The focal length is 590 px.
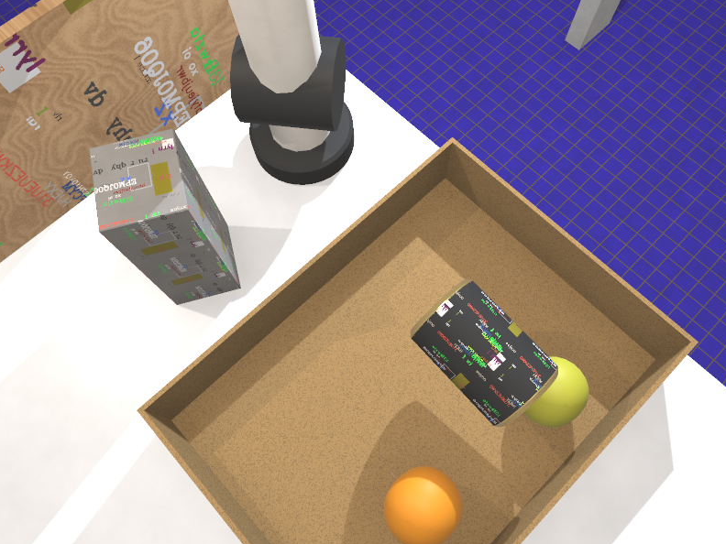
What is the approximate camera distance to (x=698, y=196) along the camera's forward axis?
1667 millimetres

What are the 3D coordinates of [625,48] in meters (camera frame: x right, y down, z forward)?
(0.830, -0.709, 1.859)

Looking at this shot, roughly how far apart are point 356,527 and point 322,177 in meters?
0.366

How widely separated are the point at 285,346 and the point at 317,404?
0.224 feet

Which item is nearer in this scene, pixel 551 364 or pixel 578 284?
pixel 551 364

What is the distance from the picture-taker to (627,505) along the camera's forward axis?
1.789 ft

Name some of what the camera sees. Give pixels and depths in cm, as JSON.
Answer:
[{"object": "box", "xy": [163, 216], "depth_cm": 45.8}, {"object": "can", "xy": [484, 353], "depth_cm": 47.1}]

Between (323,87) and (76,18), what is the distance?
334mm

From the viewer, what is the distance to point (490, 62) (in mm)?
1853

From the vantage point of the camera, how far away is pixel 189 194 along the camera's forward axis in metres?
0.479

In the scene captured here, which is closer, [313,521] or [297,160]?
[313,521]

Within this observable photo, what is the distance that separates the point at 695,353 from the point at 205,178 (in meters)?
1.362

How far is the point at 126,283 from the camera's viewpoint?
0.638 m

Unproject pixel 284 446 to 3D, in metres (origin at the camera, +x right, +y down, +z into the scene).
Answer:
(-0.076, 0.169, 0.570)

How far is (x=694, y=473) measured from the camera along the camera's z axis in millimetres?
553

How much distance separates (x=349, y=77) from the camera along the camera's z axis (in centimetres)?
72.8

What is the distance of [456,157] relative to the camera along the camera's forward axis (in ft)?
2.027

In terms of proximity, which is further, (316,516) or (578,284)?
(578,284)
